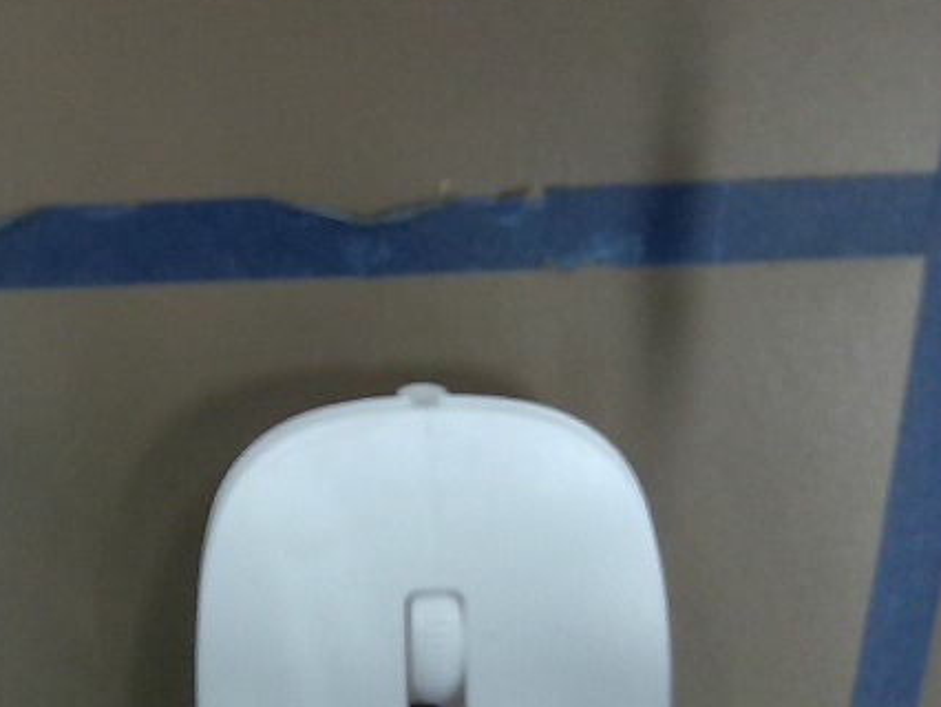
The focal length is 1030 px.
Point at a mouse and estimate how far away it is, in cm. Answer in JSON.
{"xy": [436, 608], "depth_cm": 12.1}
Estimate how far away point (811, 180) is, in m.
0.122
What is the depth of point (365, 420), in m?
0.119
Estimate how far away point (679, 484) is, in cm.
13.7
